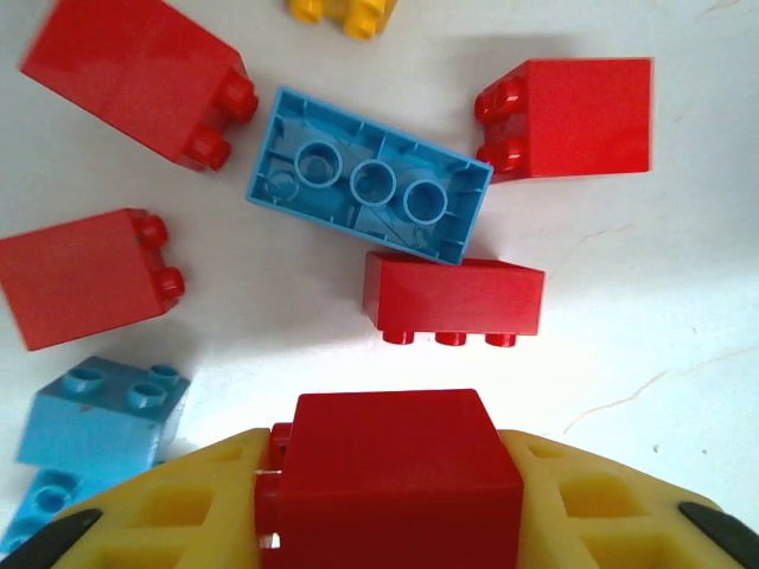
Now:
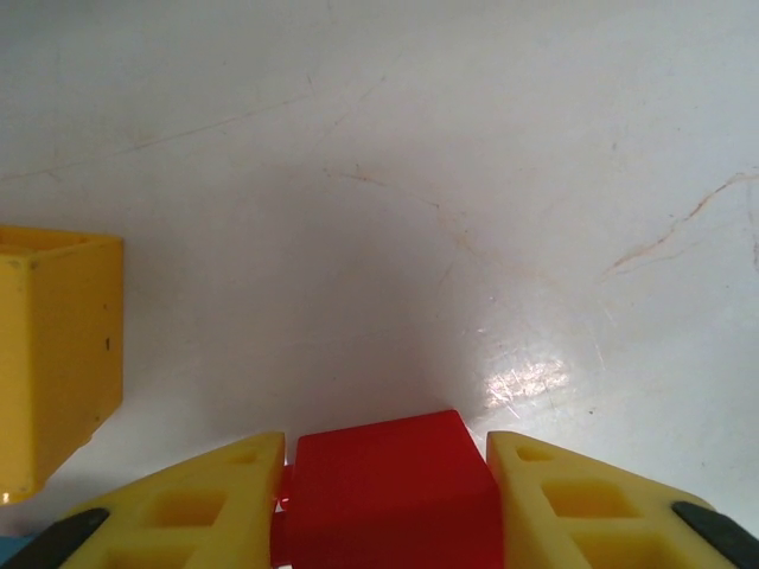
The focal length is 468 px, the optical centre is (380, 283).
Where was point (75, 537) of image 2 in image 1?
on the gripper
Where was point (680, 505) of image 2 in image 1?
on the gripper
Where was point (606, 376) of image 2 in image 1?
[690, 93]
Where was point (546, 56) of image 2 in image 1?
out of view
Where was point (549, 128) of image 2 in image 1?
out of view
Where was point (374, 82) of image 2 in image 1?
out of view
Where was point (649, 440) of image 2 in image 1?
[711, 150]
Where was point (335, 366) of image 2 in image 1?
[524, 41]
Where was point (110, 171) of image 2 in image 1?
out of view
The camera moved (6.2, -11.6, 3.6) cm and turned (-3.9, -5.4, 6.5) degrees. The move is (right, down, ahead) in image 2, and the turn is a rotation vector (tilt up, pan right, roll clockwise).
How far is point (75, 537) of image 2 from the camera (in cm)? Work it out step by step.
Same point in image 1: it moves with the camera, so can't triangulate
Depth by eye ~ 5.8 cm
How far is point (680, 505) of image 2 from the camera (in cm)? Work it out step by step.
Same point in image 1: it moves with the camera, so can't triangulate
Depth by eye ~ 6.2 cm
